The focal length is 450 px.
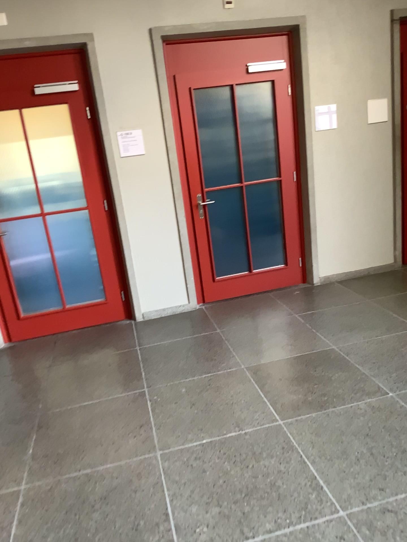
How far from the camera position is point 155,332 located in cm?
394

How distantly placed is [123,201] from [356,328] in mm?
2219

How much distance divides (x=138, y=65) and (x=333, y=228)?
2.38 meters

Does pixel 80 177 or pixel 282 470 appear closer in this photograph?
pixel 282 470

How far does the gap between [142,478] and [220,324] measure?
187 cm

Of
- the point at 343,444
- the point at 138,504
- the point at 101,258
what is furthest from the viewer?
the point at 101,258

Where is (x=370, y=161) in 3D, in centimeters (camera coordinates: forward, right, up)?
(444, 164, 107)

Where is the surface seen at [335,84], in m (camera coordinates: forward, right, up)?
(4.18, 1.21, 1.71)

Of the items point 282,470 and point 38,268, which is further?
point 38,268

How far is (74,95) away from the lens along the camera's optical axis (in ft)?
12.3

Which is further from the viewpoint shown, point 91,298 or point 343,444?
point 91,298

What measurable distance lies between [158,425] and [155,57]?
9.56ft

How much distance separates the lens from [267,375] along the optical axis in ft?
9.86

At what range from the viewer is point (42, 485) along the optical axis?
2.25 meters

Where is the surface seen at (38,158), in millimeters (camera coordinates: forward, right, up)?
(3803, -1400, 933)

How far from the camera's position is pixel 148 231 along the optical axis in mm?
4090

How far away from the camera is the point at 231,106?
160 inches

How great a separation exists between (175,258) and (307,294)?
4.35ft

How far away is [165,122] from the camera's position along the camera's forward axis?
3.93 meters

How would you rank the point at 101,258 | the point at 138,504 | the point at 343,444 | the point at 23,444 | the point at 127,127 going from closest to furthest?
1. the point at 138,504
2. the point at 343,444
3. the point at 23,444
4. the point at 127,127
5. the point at 101,258

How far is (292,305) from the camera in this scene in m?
4.18

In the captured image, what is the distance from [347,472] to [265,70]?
337cm

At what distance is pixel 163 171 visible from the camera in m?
4.00
